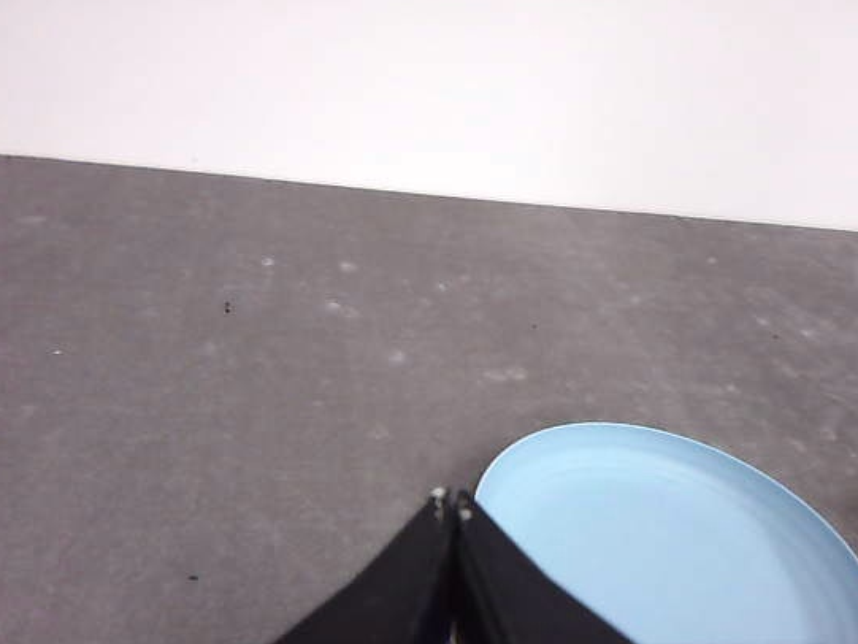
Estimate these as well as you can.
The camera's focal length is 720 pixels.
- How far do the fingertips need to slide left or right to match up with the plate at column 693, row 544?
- 12.7 centimeters right
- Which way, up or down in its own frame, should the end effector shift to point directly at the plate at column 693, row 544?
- down
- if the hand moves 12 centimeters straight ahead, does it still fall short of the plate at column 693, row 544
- yes
